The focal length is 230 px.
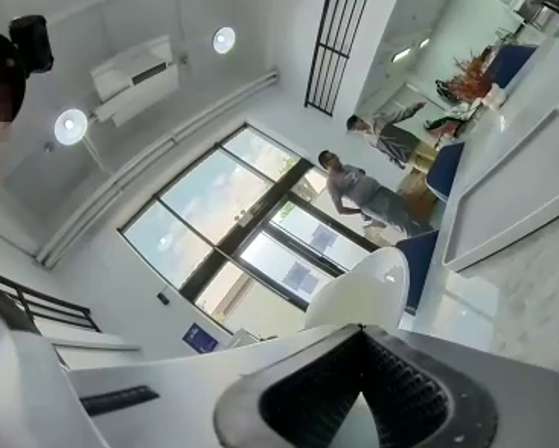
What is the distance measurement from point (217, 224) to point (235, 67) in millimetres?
3455

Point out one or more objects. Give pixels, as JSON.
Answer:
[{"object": "white chair", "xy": [363, 285]}]

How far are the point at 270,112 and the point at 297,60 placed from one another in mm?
1298

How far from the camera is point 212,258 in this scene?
3.959m

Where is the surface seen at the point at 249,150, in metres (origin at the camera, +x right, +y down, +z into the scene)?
(-0.684, -1.541, 4.932)

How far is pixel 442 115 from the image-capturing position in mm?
4499

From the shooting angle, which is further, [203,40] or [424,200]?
[203,40]

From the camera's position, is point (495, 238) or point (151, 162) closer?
point (495, 238)

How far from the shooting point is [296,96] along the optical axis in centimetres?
523.4

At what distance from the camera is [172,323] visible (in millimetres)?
3279

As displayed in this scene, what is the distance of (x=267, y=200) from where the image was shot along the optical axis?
4.363m

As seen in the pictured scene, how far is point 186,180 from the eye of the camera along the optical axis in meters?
4.585

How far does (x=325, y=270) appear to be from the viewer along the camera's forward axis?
3.838 meters

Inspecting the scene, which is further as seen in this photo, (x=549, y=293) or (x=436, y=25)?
(x=436, y=25)

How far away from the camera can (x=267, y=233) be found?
413.6cm

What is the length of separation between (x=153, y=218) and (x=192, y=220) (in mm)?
749

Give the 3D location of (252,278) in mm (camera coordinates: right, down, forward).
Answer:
(-459, 868, 3850)

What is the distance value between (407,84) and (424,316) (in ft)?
21.740
